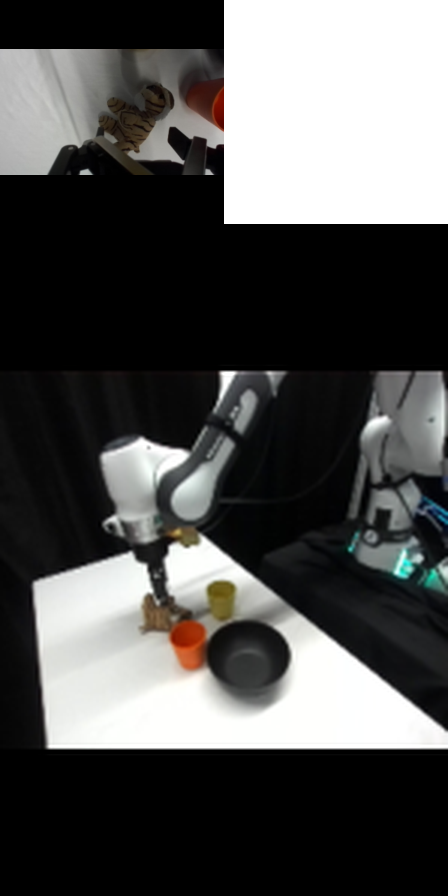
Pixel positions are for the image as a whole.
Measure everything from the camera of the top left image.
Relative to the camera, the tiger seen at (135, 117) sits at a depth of 18 centimetres.
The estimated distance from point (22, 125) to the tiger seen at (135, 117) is 24 centimetres.
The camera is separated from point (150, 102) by 18 centimetres.
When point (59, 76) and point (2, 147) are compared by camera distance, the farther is point (2, 147).
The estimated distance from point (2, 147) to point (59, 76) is 21 centimetres.
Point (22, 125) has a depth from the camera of 26 centimetres.
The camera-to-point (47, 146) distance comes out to 27 centimetres.
